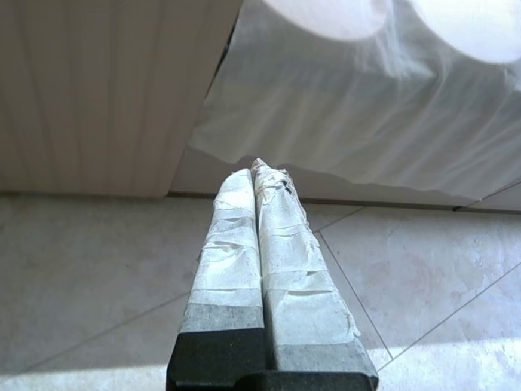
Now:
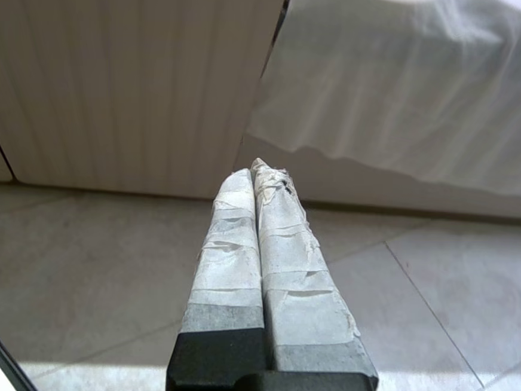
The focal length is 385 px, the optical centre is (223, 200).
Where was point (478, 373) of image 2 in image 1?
[390, 348]
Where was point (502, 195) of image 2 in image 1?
[423, 190]
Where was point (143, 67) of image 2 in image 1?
[76, 93]
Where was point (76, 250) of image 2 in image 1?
[14, 256]
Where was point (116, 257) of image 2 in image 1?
[58, 261]
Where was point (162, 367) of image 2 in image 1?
[109, 370]
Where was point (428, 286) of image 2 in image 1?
[354, 271]
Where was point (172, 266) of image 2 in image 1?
[116, 268]
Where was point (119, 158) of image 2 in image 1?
[55, 166]
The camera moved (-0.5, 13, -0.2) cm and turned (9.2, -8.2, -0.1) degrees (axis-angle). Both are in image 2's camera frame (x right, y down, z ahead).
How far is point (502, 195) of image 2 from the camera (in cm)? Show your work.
In image 1: (423, 190)
Lens distortion: small
Without the rotation = (423, 190) rotated by (-9.2, 8.2, 0.1) degrees = (502, 255)
Disparity in y = 255 − 195 = 60 px
Pixels from centre = 255 − 200 = 55 px
Depth = (focal length × move down − pixels from centre × move ahead) / disparity = (385 × 13 − 55 × (-0.2)) / 60 = (5005 − (-11)) / 60 = 5016 / 60 = 83.6 cm
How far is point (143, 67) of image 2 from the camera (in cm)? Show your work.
In image 1: (76, 93)
Lens distortion: small
Without the rotation = (76, 93) rotated by (-9.2, 8.2, 0.1) degrees = (140, 160)
Disparity in y = 160 − 67 = 93 px
Pixels from centre = 160 − 200 = -40 px
Depth = (focal length × move down − pixels from centre × move ahead) / disparity = (385 × 13 − (-40) × (-0.2)) / 93 = (5005 − 8) / 93 = 4997 / 93 = 53.7 cm
